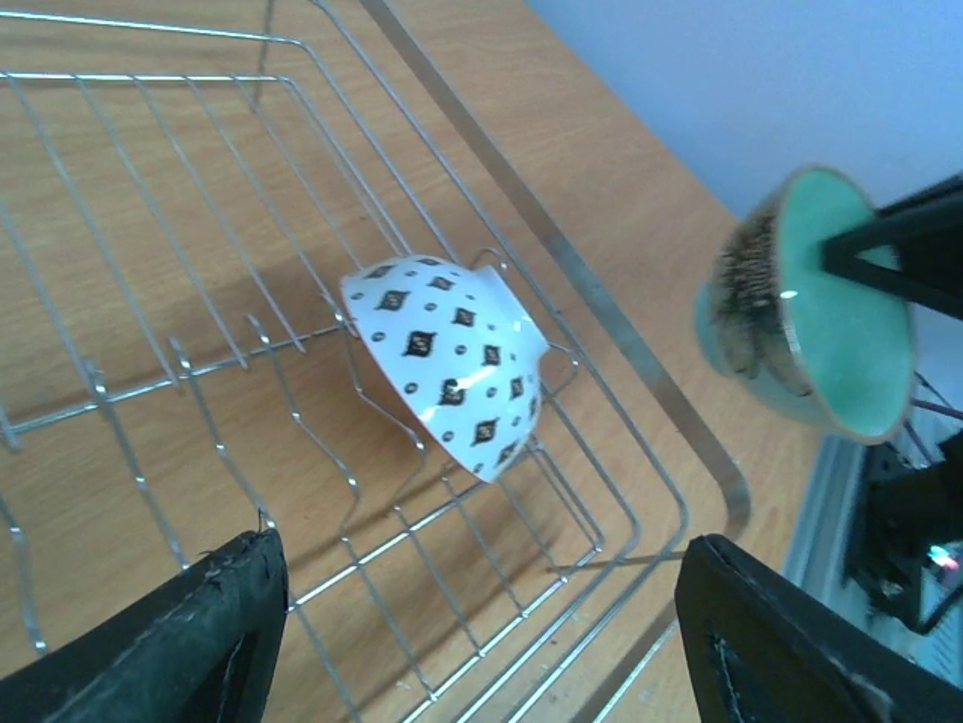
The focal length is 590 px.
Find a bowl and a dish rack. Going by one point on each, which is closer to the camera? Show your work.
Bowl: pixel (446, 330), depth ~ 23.0 cm
Dish rack: pixel (256, 335), depth ~ 31.5 cm
Depths: 23.0 < 31.5
Closer: bowl
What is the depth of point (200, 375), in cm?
28.8
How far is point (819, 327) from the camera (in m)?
0.29
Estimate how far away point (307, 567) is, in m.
0.27
